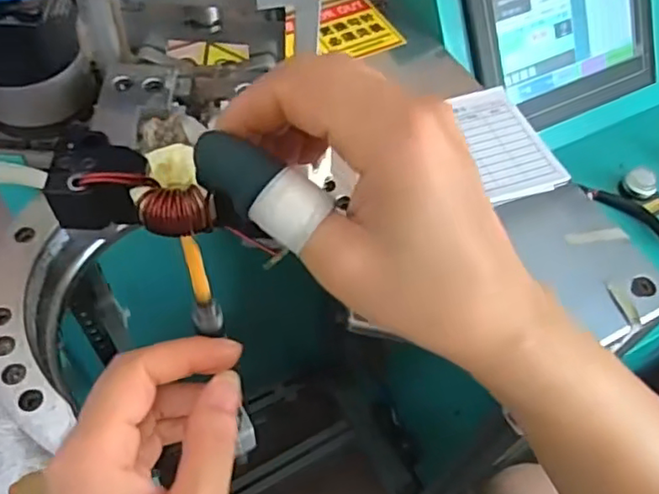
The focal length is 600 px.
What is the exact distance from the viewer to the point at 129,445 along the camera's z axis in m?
0.215

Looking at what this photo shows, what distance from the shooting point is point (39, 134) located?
1.082 feet

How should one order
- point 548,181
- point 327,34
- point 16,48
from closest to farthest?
point 16,48 < point 548,181 < point 327,34

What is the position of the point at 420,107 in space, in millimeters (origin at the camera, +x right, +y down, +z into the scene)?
(27, -41, 189)

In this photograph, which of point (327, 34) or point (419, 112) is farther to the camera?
point (327, 34)

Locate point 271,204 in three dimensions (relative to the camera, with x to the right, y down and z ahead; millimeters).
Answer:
(-20, -13, 203)

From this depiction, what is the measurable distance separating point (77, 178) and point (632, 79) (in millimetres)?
554

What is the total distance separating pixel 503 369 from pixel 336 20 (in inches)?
15.40

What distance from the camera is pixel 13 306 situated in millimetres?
307

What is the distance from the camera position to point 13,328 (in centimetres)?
30.0

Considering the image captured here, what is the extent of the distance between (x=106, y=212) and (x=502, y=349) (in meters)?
0.164

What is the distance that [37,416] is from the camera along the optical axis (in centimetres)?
27.5

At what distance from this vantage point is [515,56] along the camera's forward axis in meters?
0.543

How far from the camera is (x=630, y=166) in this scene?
1.898 ft

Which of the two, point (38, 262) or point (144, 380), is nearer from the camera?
point (144, 380)

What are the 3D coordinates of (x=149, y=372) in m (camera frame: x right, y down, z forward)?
(-0.070, 0.049, 0.228)

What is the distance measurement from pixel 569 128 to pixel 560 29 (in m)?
0.086

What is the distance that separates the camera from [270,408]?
3.713ft

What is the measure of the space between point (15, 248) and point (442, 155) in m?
0.250

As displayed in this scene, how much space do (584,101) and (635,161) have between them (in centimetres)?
7.4

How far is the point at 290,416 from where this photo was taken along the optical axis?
1.126 m

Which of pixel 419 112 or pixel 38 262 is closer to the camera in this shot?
pixel 419 112

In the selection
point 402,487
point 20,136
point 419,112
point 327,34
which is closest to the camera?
point 419,112
